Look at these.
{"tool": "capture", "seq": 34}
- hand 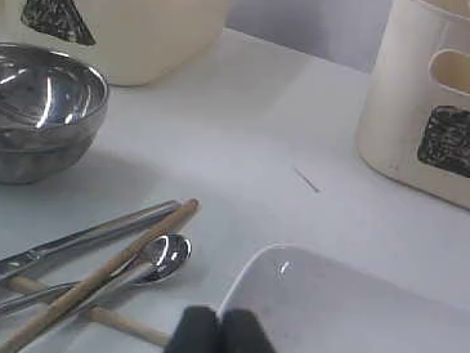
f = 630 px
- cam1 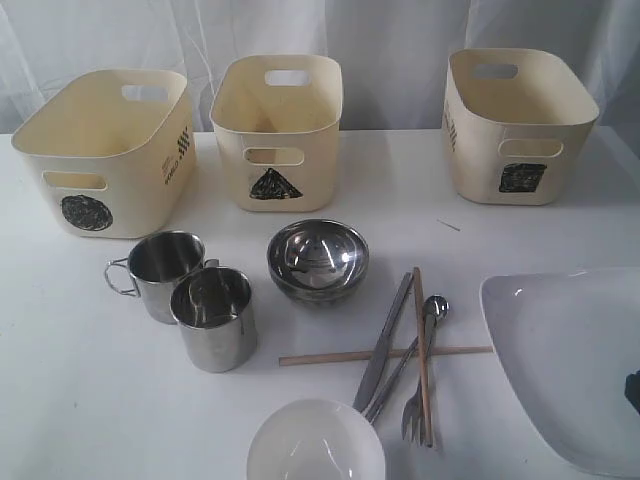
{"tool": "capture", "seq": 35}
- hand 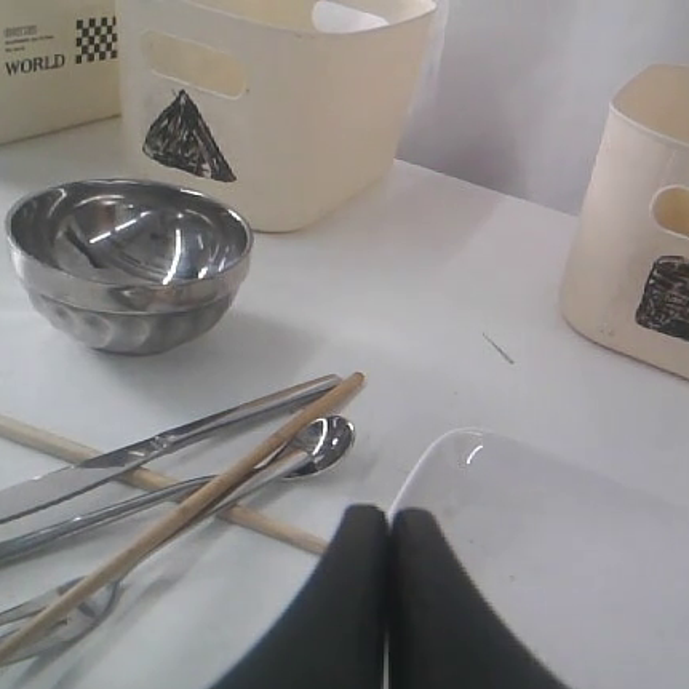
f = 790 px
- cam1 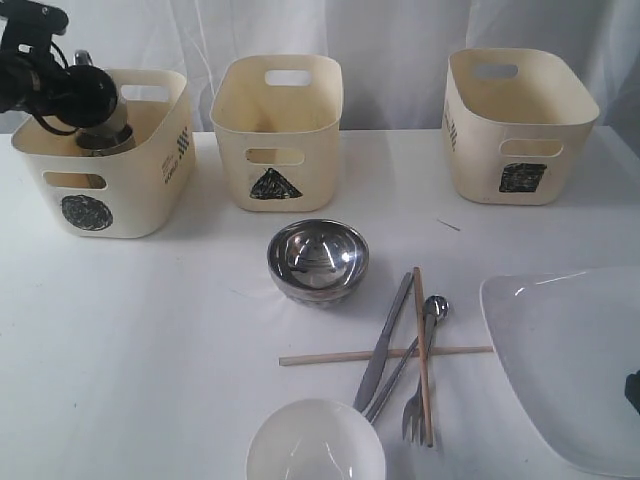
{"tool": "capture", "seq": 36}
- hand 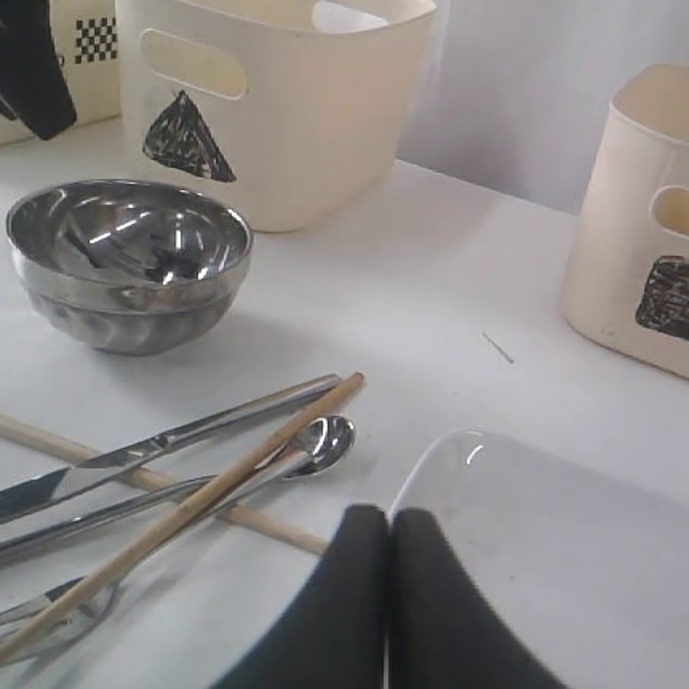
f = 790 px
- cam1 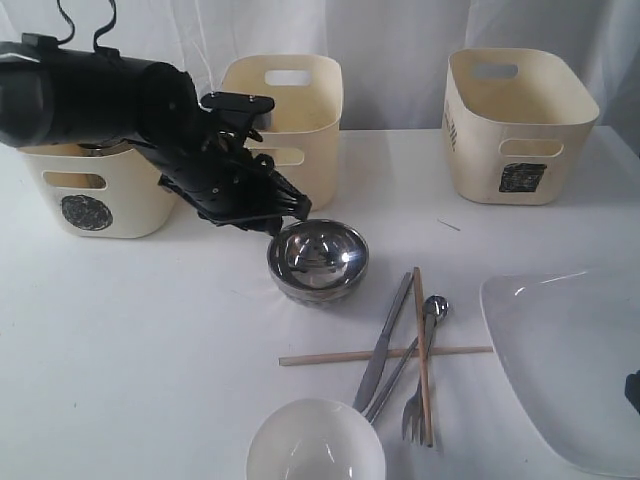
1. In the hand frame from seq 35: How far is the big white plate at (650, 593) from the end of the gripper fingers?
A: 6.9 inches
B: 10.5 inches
B: 10.5 inches
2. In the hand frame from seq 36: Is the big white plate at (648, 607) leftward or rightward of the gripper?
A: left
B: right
B: right
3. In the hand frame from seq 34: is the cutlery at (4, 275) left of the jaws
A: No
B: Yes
B: Yes
